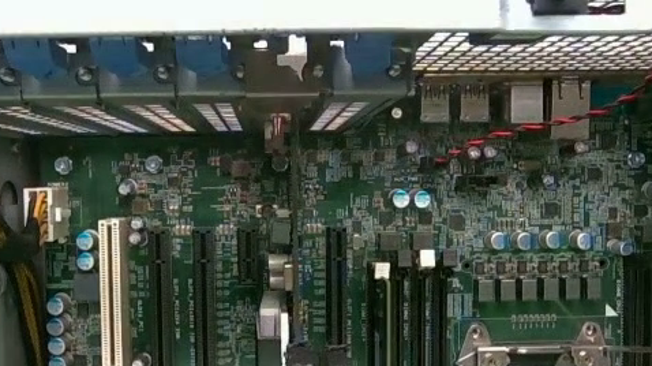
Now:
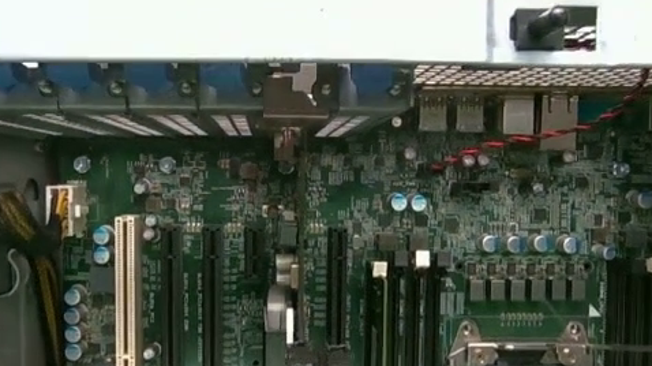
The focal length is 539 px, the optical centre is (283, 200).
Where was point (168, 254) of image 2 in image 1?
[156, 259]
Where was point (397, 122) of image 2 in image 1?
[397, 113]
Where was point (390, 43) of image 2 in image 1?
[389, 8]
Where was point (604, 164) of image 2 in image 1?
[618, 154]
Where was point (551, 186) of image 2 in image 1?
[562, 178]
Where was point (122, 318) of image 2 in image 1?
[108, 328]
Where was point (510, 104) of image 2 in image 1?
[518, 91]
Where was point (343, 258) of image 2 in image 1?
[342, 259]
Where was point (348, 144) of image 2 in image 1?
[345, 138]
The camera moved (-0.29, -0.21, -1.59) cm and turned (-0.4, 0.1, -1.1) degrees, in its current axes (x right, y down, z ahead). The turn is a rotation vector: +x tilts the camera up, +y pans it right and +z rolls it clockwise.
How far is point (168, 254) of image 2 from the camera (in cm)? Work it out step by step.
Match in image 1: (156, 259)
Lens distortion: small
With the camera's turn undone = (156, 259) rotated by (0.4, -0.1, 1.1) degrees = (154, 253)
Disparity in x = 154 - 168 = -14 px
Pixels from centre = 154 - 283 = -129 px
Depth = (focal length × move right - pixels from centre × move ahead) / disparity = (539 × (-0.29) - (-129) × (-1.59)) / (-14) = (-156.31 - 205.11) / (-14) = -361.42 / (-14) = 25.8 cm
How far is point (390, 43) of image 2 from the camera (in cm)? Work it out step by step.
Match in image 1: (389, 8)
Lens distortion: small
With the camera's turn undone = (389, 8) rotated by (0.4, -0.1, 1.1) degrees = (392, 6)
Disparity in y = 6 - 43 = -37 px
Pixels from centre = 6 - 200 = -194 px
Depth = (focal length × move down - pixels from centre × move ahead) / disparity = (539 × (-0.21) - (-194) × (-1.59)) / (-37) = (-113.19 - 308.46) / (-37) = -421.65 / (-37) = 11.4 cm
